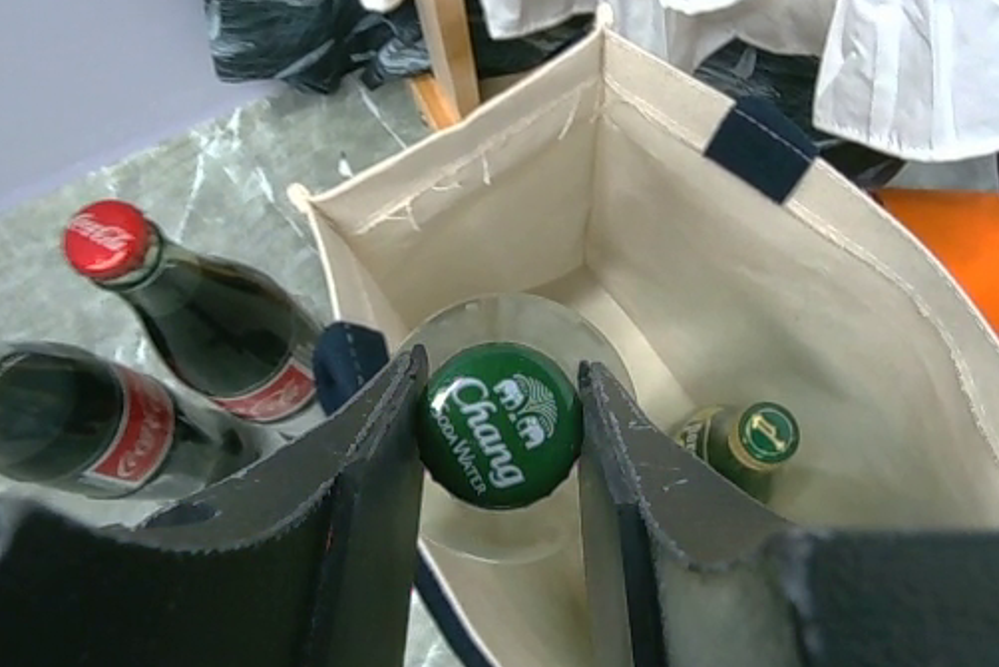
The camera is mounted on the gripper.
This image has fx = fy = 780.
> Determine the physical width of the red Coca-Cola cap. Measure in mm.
~27 millimetres
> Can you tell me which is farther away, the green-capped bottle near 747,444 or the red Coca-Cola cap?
the green-capped bottle
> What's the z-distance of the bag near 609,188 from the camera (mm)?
~408 millimetres
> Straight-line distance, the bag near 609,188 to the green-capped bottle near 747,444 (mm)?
~153 millimetres
